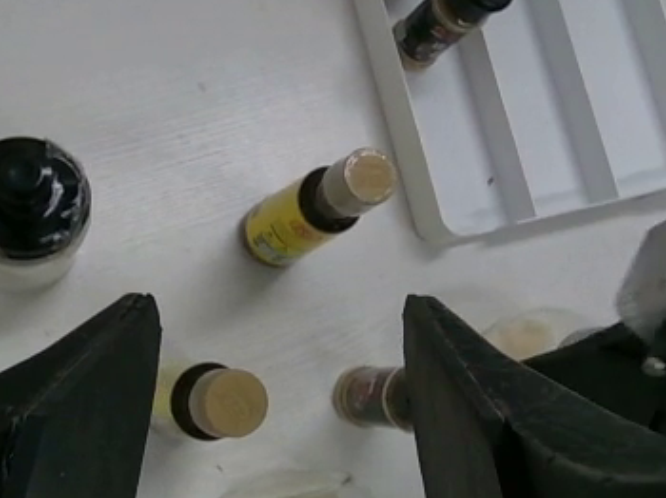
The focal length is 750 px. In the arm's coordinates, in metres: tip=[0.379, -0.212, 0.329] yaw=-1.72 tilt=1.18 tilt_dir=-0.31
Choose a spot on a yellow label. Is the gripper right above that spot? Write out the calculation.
Yellow label: at (280, 236)
Where the gripper would land: (109, 386)
Offset right in the picture ≈ 0.084 m
Offset up in the picture ≈ 0.082 m
Picture right, in the arm's axes = (cos(yaw), sin(yaw)) = (cos(-1.72), sin(-1.72)) = (-0.149, -0.989)
Picture up, in the arm's axes = (-sin(yaw), cos(yaw)) = (0.989, -0.149)
Move = offset right × picture right + offset up × picture up = 0.084 × (-0.149, -0.989) + 0.082 × (0.989, -0.149) = (0.069, -0.095) m
Target = tip + move = (0.379, -0.212) + (0.069, -0.095) = (0.448, -0.307) m
Length of the move = √(0.069² + (-0.095)²) = 0.117 m
Lined up (within 0.02 m)? 0.117 ≥ 0.02, so no
